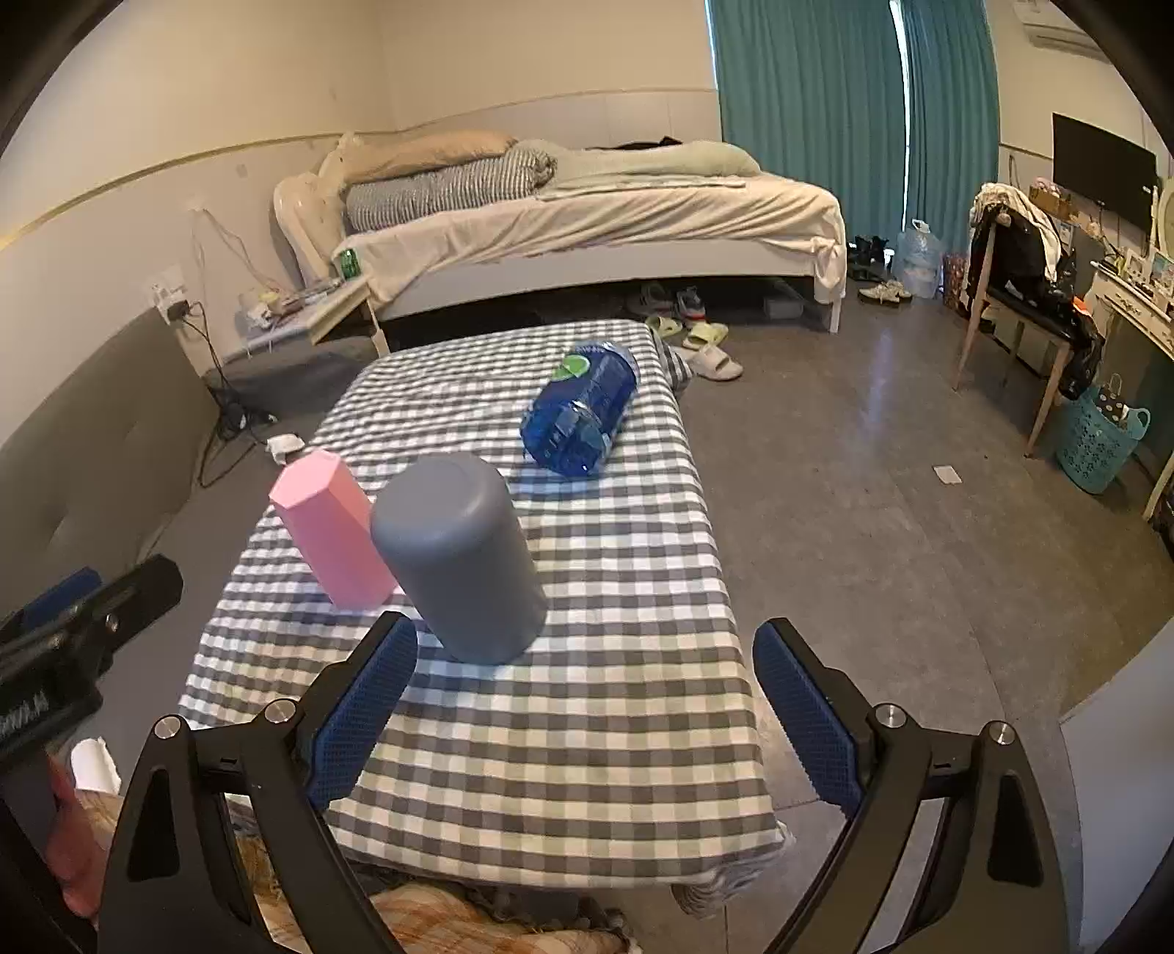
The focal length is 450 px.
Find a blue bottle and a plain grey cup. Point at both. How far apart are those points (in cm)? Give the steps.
Blue bottle: pixel (572, 422), depth ≈ 32.1 cm
Plain grey cup: pixel (446, 528), depth ≈ 18.6 cm
Difference in the image plane ≈ 8.2 cm
Depth difference = 32.1 - 18.6 = 13.5 cm
Straight-line distance = sqrt(difference in the image plane^2 + depth difference^2) = sqrt(8.2^2 + 13.5^2) = 15.8 cm
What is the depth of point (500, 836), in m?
0.168
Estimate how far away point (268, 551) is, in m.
0.330
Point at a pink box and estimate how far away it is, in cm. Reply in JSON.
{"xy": [315, 494], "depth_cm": 22.5}
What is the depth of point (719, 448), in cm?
116.3
